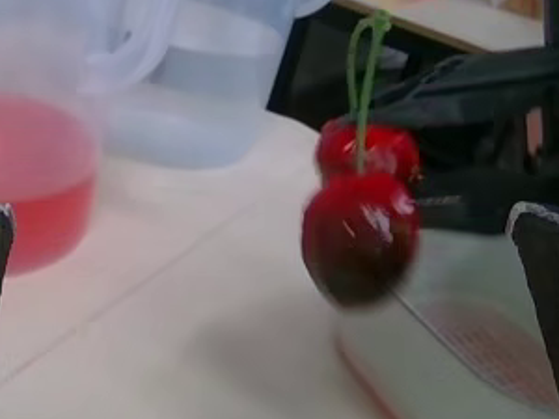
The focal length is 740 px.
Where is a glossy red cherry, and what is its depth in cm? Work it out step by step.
Location: (358, 239)
Endpoints: (360, 175), (360, 306)
Size in pixels = 306 - 175 = 131 px
Physical size ≈ 2.9 cm
Depth = focal length × physical size / size in pixels = 740 × 2.9 / 131 = 16.4 cm
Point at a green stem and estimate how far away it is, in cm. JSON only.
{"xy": [364, 108], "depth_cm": 18.4}
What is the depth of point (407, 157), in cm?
17.5
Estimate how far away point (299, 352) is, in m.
0.43
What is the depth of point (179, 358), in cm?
40.6
